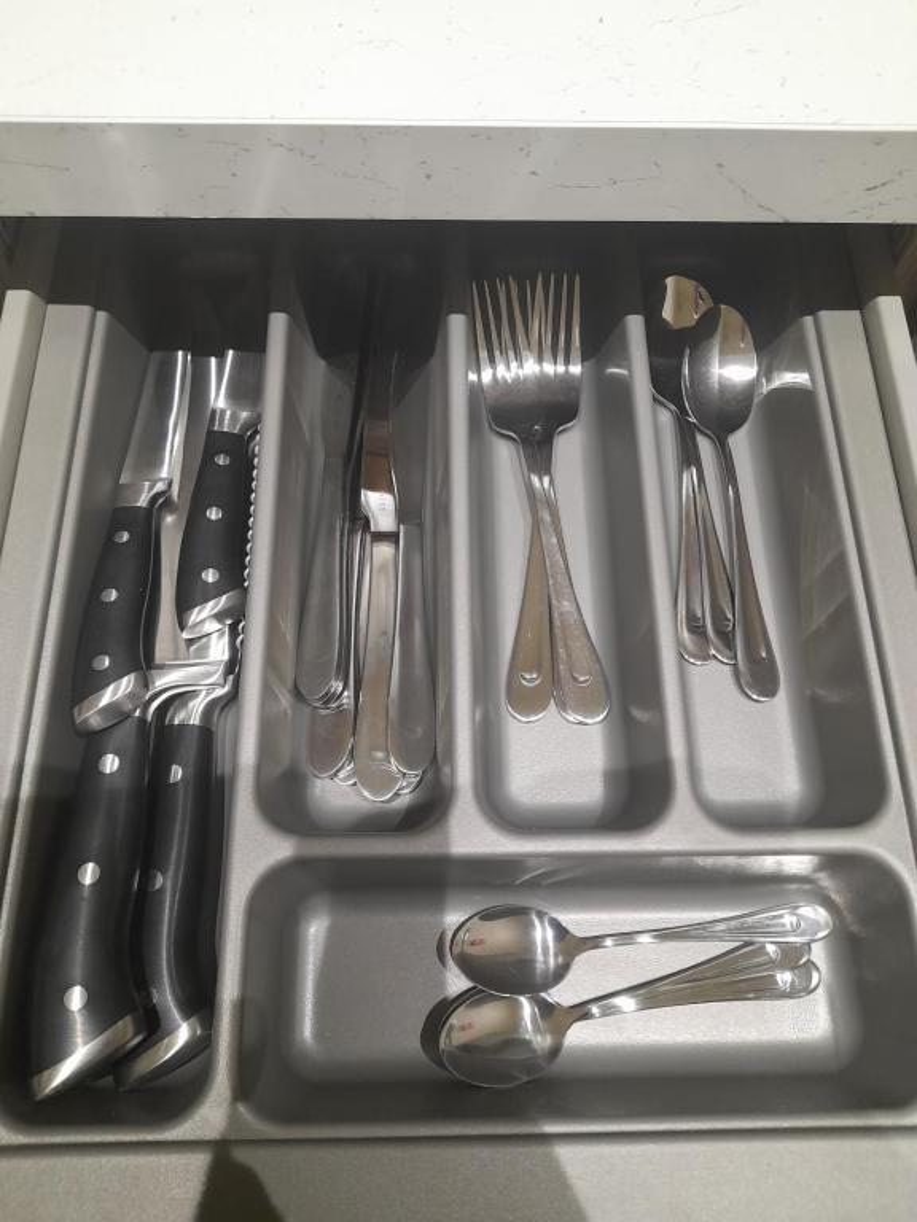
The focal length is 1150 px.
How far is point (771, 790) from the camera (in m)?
0.474
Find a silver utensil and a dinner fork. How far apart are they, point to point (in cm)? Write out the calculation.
Silver utensil: at (379, 586), depth ≈ 48.4 cm
Dinner fork: at (535, 420), depth ≈ 53.1 cm
Offset across the image ≈ 10.4 cm
Depth offset = 53.1 - 48.4 = 4.7 cm
Distance = √(offset across the image² + depth offset²) = √(10.4² + 4.7²) = 11.4 cm
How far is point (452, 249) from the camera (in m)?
0.518
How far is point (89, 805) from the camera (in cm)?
41.7
